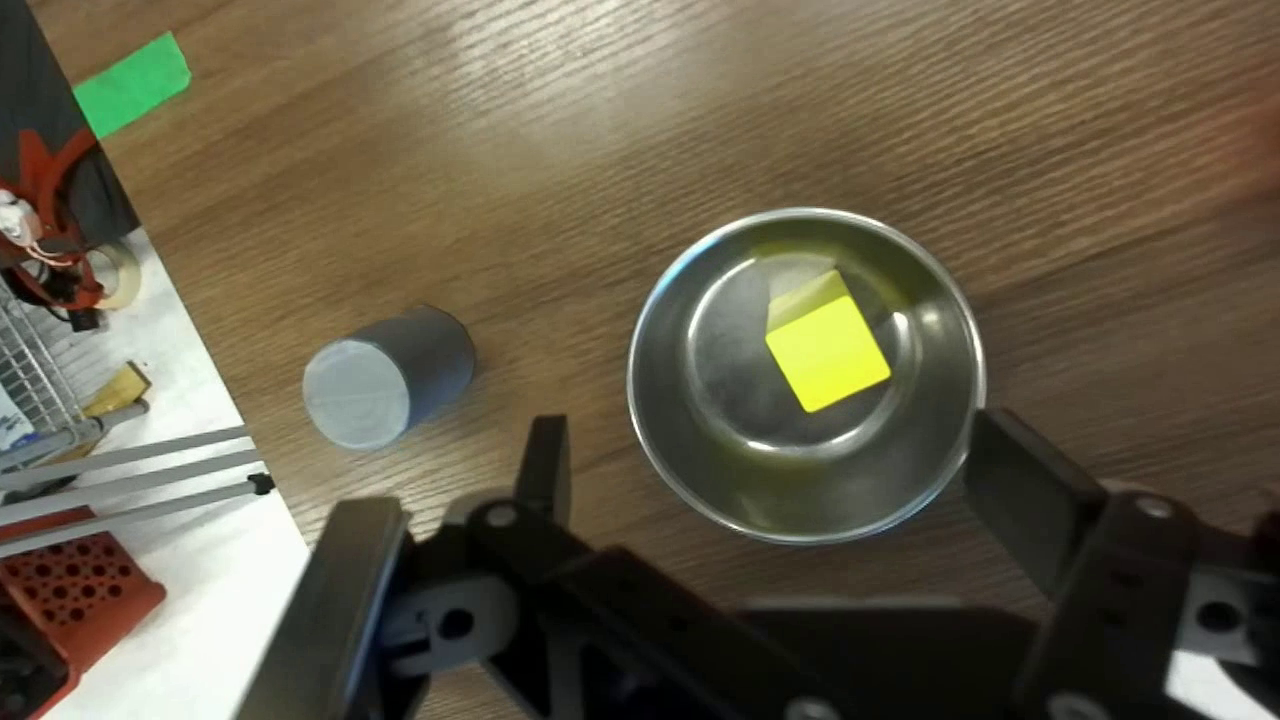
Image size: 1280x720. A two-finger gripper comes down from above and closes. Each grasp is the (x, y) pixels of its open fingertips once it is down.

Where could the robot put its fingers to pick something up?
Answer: [[759, 369], [891, 304]]

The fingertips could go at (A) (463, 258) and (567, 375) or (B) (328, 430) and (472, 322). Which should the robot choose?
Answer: B

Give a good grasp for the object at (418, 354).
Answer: [[355, 305], [434, 444]]

